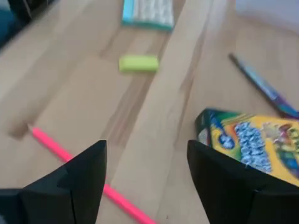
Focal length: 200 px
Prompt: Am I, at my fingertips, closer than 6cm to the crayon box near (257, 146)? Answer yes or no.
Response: no

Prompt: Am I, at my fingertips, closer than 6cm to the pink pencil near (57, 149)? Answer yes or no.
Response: no

